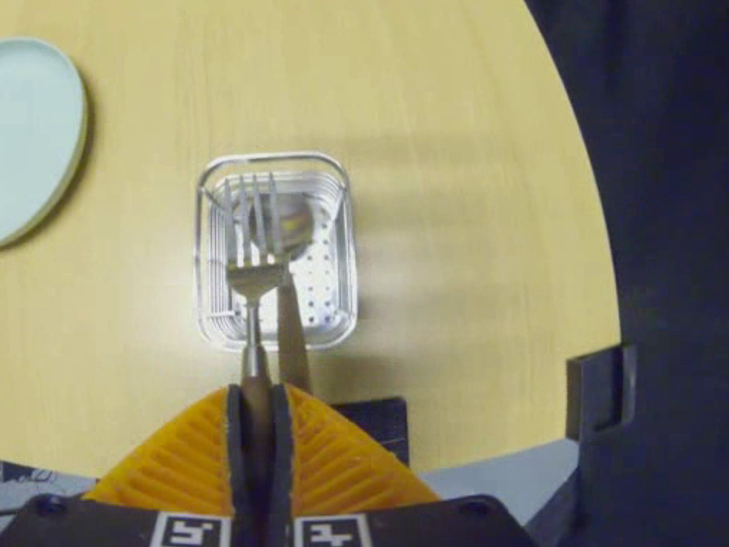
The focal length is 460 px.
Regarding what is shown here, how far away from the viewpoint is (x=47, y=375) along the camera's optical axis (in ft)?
0.923

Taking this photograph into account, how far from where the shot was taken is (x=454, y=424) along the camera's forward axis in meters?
0.307

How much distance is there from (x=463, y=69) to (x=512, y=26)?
85 millimetres

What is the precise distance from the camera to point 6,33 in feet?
0.950

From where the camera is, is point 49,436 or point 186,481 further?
point 49,436

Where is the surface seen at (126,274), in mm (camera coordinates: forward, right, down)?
(294, -164, 6)

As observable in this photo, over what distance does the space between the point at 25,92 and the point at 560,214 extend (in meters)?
0.457

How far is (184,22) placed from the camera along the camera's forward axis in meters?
0.313

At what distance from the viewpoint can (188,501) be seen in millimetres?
81

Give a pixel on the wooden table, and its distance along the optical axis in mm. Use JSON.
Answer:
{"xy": [428, 139], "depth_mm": 323}

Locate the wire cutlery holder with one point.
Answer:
(324, 288)

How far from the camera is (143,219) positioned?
0.979 feet

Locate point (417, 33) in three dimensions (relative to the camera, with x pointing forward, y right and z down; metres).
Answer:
(0.334, 0.054, -0.222)

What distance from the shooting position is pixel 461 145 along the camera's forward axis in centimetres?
32.5

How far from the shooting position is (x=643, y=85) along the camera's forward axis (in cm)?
62.3

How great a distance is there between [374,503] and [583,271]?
29.2 centimetres

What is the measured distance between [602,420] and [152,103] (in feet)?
1.457

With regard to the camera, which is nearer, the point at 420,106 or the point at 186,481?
the point at 186,481
